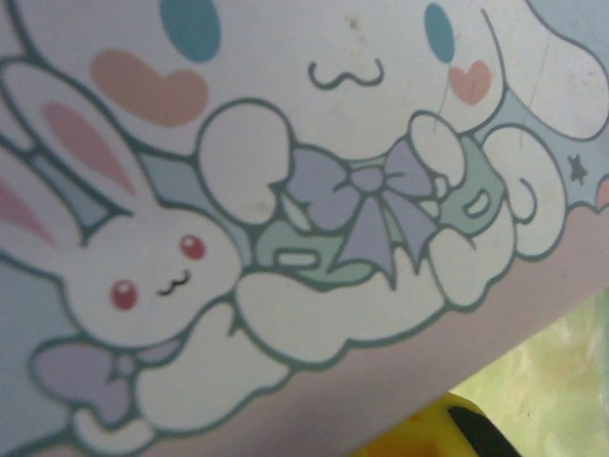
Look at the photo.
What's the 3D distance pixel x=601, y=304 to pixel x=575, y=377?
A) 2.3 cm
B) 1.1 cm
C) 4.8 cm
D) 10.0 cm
C
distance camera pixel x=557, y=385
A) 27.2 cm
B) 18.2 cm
B
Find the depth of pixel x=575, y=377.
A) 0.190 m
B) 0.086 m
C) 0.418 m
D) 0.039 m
A
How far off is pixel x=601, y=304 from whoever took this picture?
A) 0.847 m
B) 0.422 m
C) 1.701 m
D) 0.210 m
D
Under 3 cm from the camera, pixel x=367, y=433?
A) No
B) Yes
A
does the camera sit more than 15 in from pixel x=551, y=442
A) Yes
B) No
B
